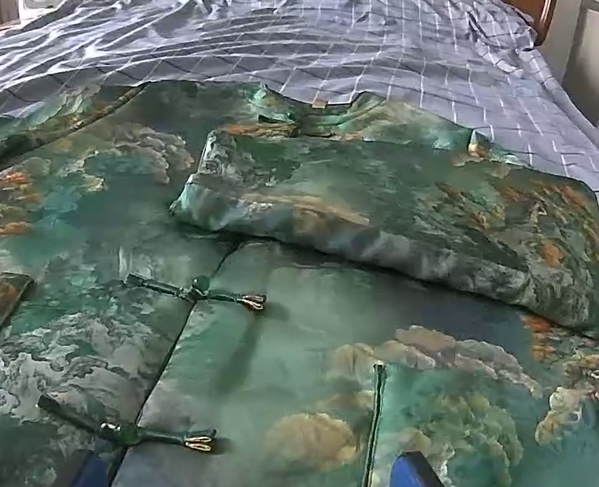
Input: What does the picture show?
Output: A patterned green jacket lies on a bed with one sleeve folded across its front.
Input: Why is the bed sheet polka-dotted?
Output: It isn't; it has pale grid lines.
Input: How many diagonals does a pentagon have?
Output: A pentagon has five diagonals.
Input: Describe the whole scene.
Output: A shiny green jacket with cloud-like patterns in tan and orange is spread on a bed, with a sleeve folded over its front. Beneath it is a rumpled grayish-blue sheet with pale grid lines. Two dark blue gripper tips show at the bottom edge, and a bit of brown wood is visible at the top right.
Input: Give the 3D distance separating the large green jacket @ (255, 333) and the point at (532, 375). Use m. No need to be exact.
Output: Straight line: 0.17 m.
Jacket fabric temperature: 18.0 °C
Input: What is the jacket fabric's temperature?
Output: 18.0 °C
